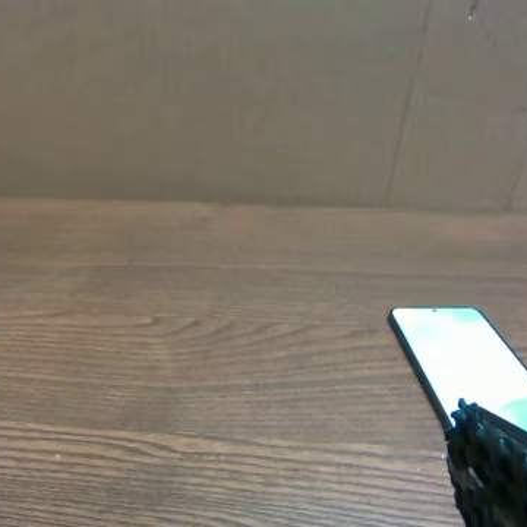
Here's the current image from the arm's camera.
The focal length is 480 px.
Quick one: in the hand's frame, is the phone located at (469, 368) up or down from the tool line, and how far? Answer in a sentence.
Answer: You'd move 14 centimeters down.
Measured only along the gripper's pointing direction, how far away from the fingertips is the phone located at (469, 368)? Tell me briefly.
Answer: About 20 centimeters along the axis.
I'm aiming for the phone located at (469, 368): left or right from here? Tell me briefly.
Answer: Looks like right.
